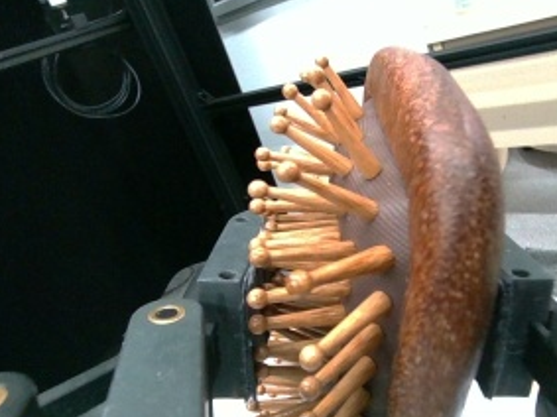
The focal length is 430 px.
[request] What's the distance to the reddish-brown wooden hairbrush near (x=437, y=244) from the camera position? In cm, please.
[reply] about 6.3 cm
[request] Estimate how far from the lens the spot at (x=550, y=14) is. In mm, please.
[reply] about 927 mm
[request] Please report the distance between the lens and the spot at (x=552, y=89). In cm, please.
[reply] about 107.1 cm
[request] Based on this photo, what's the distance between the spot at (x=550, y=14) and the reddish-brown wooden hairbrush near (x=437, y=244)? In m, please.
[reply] about 1.144 m
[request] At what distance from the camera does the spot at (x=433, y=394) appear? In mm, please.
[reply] about 65 mm
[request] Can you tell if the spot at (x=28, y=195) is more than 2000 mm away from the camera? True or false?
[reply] false
